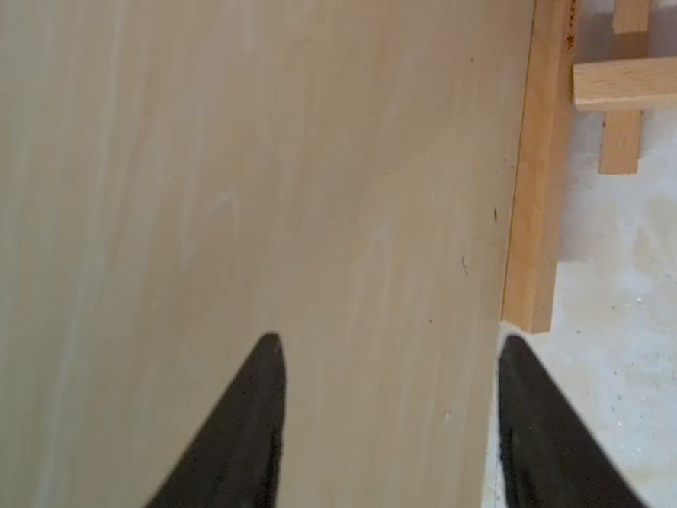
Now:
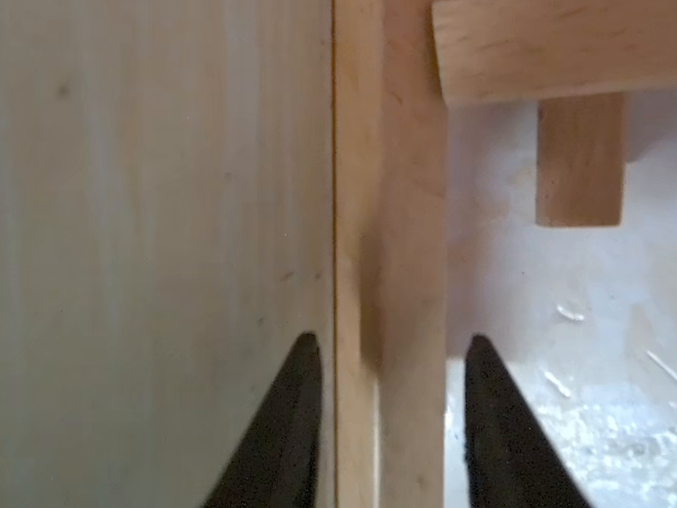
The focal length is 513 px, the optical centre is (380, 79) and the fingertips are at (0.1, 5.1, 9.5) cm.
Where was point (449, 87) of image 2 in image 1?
[577, 95]
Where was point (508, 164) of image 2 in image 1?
[581, 160]
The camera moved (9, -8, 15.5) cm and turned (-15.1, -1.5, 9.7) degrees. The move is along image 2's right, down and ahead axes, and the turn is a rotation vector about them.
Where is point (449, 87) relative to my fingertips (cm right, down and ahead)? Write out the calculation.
In image 1: (577, 95)
Lens distortion: small
With the camera's turn undone = (577, 95) rotated by (15.1, 1.5, -9.7) degrees = (588, -79)
Parallax in y = -79 - 87 = -166 px
Pixels from centre = -79 - 79 = -158 px
Depth = (focal length * move down - pixels from centre * move ahead) / parallax = (513 * (-8) - (-158) * 15.5) / (-166) = (-4104 - (-2449)) / (-166) = -1655 / (-166) = 10.0 cm
Right of the camera = (x - centre x) * depth / focal length = (449 - 380) * 10.0 / 513 = 1.3 cm
Down from the camera = (y - centre y) * depth / focal length = (87 - 79) * 10.0 / 513 = 0.2 cm
Offset = (right, down, depth) - fingertips = (1.3, 0.2, 10.0) - (0.1, 5.1, 9.5) = (1.2, -4.9, 0.5) cm
If I closed now, would that point be between the fingertips? no
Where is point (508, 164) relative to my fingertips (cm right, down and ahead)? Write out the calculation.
In image 1: (581, 160)
Lens distortion: small
With the camera's turn undone = (581, 160) rotated by (15.1, 1.5, -9.7) degrees = (597, -12)
Parallax in y = -12 - 164 = -176 px
Pixels from centre = -12 - 79 = -91 px
Depth = (focal length * move down - pixels from centre * move ahead) / parallax = (513 * (-8) - (-91) * 15.5) / (-176) = (-4104 - (-1410.5)) / (-176) = -2693.5 / (-176) = 15.3 cm
Right of the camera = (x - centre x) * depth / focal length = (508 - 380) * 15.3 / 513 = 3.8 cm
Down from the camera = (y - centre y) * depth / focal length = (164 - 79) * 15.3 / 513 = 2.5 cm
Offset = (right, down, depth) - fingertips = (3.8, 2.5, 15.3) - (0.1, 5.1, 9.5) = (3.7, -2.6, 5.8) cm
If I closed now, would that point be between the fingertips? no
